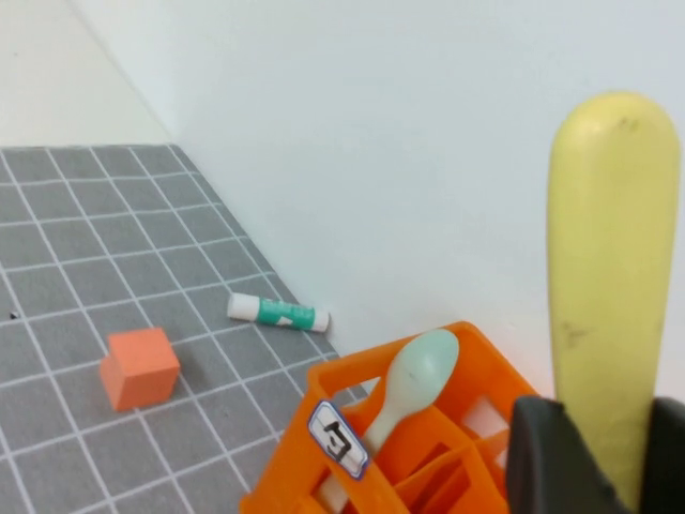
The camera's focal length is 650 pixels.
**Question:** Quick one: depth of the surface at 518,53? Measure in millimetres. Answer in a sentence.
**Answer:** The depth of the surface at 518,53 is 385 millimetres.

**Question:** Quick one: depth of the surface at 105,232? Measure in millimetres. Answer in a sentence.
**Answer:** The depth of the surface at 105,232 is 540 millimetres.

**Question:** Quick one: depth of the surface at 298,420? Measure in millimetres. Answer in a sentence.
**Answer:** The depth of the surface at 298,420 is 348 millimetres.

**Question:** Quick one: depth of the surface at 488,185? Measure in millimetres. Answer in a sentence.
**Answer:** The depth of the surface at 488,185 is 413 millimetres.

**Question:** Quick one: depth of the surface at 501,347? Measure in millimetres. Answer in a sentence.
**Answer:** The depth of the surface at 501,347 is 425 millimetres.

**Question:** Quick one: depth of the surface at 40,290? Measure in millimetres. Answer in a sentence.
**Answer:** The depth of the surface at 40,290 is 472 millimetres.

